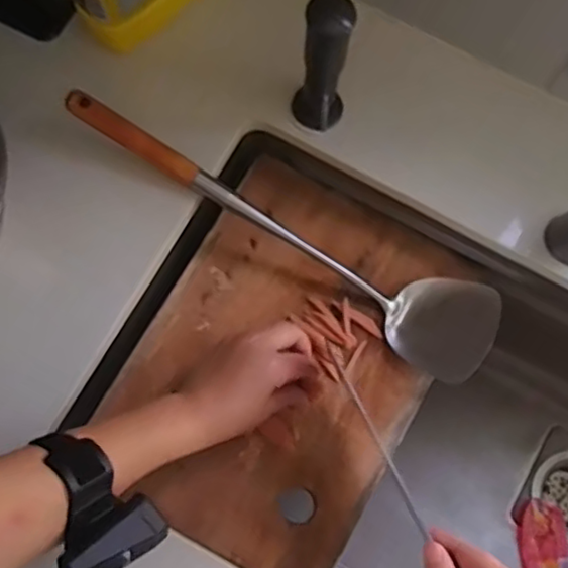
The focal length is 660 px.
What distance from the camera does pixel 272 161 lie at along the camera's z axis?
0.66 m

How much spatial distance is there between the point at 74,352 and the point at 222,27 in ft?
1.11

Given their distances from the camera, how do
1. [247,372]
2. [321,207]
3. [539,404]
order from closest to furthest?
[247,372] → [321,207] → [539,404]

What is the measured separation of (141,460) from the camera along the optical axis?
0.46m

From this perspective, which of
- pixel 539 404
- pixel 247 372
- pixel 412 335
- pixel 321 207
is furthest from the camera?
pixel 539 404

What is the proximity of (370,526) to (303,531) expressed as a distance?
16.8 cm

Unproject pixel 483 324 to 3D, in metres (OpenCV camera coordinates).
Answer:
(0.174, 0.036, 0.566)

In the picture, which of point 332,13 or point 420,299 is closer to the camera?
point 332,13

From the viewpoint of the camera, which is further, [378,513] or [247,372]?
[378,513]

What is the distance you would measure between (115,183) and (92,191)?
0.02m

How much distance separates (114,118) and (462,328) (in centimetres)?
34.7

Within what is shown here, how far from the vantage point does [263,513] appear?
0.55m

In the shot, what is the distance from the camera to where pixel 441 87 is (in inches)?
25.21

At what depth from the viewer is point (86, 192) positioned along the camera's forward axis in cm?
62.1

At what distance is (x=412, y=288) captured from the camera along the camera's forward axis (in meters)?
0.61

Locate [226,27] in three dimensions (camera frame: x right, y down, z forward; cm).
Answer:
(-5.4, -24.0, 65.2)

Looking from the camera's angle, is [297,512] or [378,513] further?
[378,513]

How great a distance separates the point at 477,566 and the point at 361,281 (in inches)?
10.81

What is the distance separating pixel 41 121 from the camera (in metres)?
0.60

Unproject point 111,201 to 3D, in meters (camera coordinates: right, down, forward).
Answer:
(-0.160, -0.075, 0.629)

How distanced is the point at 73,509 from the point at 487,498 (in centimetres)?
47.7

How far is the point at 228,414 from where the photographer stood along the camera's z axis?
0.50m

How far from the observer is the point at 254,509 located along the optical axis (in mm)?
554
